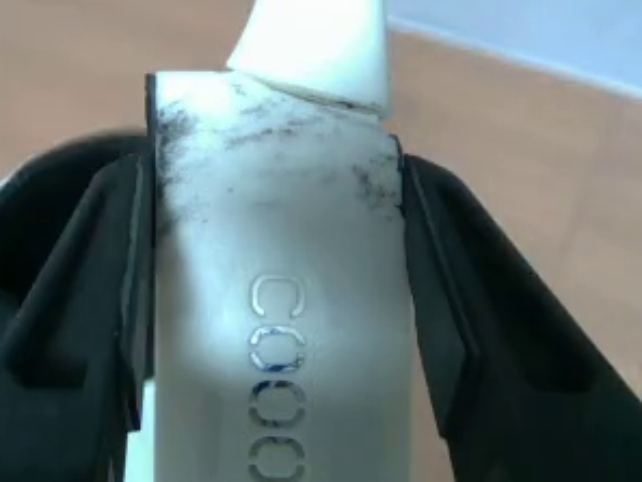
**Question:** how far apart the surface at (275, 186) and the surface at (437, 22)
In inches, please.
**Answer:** 25.5 inches

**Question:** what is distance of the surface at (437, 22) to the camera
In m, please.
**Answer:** 0.727 meters

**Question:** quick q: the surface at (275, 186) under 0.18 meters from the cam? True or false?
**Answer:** True

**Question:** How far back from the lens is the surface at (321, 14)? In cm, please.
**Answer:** 13.3 centimeters

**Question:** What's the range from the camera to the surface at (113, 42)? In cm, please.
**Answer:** 75.6 centimeters

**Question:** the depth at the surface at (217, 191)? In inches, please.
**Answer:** 5.0 inches

